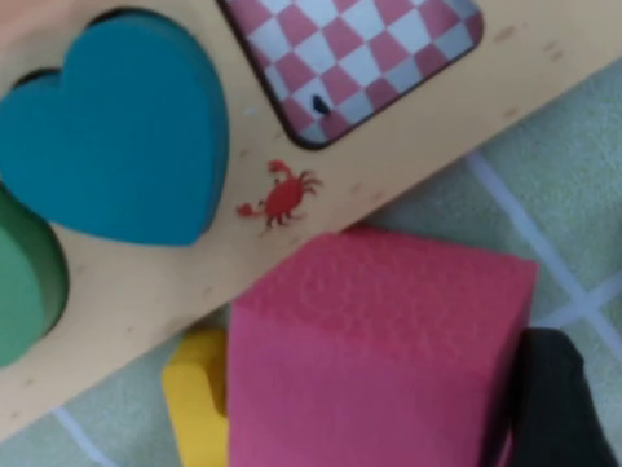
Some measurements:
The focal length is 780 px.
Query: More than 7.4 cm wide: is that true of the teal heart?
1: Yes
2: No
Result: 2
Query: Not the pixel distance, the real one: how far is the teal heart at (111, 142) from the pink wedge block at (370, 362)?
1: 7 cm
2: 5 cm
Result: 2
